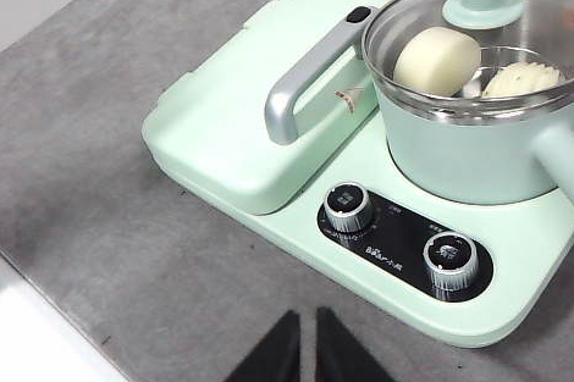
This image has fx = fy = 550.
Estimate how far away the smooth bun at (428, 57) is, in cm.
41.1
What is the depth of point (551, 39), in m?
0.37
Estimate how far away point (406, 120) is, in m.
0.36
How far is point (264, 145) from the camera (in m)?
0.42
